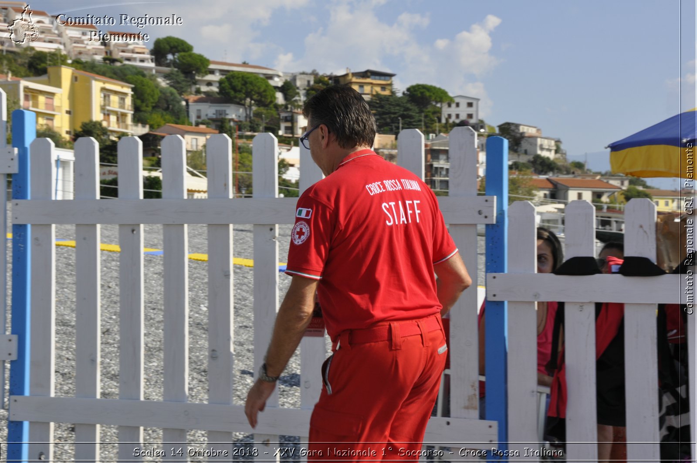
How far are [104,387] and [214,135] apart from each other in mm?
2493

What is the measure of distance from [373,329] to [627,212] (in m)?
1.37

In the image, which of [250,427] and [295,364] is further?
[295,364]

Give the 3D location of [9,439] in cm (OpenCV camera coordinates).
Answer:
(-182, 112, 321)

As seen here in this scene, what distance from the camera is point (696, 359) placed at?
2611mm

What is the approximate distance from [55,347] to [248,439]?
2.28m

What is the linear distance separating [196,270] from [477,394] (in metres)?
5.96

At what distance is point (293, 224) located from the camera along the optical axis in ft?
9.07

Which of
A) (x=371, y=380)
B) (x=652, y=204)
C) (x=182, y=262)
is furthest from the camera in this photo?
(x=182, y=262)

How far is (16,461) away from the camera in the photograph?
3203mm

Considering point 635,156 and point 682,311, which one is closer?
point 682,311

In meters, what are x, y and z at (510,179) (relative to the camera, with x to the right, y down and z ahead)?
(19.50, -6.28, 72.06)

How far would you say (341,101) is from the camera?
2.11 metres

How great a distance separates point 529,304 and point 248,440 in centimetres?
207

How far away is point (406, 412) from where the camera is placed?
2.05m

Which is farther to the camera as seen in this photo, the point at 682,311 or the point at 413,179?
the point at 682,311

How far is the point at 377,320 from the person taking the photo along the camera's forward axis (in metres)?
1.94

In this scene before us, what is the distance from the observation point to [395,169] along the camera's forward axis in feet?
6.99

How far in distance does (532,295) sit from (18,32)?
291 inches

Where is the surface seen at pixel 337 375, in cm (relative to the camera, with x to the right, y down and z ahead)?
(-4, 47, 198)

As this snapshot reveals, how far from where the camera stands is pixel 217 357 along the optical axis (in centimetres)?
296

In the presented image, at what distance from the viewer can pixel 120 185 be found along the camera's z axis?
313 cm

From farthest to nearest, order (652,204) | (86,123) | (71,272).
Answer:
(86,123), (71,272), (652,204)
